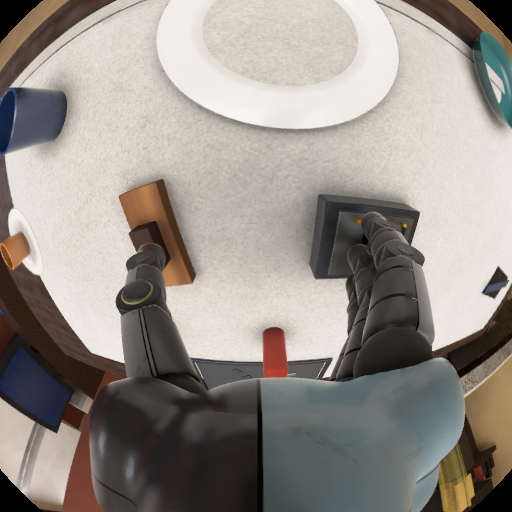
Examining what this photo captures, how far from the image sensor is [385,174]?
18.2cm

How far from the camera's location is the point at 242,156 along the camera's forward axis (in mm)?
181

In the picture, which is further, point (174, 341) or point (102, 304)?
point (102, 304)

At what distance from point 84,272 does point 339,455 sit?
1.295 feet

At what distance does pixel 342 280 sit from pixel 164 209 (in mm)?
239

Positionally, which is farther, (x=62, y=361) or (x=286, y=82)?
(x=62, y=361)

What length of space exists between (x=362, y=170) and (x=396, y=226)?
0.103 meters

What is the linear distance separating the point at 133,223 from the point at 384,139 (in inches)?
11.68

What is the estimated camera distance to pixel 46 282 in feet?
0.924

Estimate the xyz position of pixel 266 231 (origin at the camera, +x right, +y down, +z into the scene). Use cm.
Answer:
(1.2, -2.7, 22.2)

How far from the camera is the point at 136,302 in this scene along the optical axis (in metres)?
0.088

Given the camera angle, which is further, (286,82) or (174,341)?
(286,82)

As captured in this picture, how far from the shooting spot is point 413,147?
16.1cm

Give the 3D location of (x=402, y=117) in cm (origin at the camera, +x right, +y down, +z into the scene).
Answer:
(16.5, -15.6, 14.5)

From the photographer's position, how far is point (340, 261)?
0.661ft

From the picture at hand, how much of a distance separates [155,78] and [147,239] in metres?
0.176

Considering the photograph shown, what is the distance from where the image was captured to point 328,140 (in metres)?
0.170

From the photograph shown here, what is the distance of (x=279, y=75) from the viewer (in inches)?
5.38

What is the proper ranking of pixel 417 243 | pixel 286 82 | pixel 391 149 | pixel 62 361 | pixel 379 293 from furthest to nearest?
1. pixel 62 361
2. pixel 417 243
3. pixel 391 149
4. pixel 286 82
5. pixel 379 293

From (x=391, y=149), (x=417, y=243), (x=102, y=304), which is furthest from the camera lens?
(x=102, y=304)

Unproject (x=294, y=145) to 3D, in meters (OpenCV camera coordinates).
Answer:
(0.038, -0.109, 0.174)

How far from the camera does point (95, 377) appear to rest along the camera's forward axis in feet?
5.720

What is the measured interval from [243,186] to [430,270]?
0.327 m
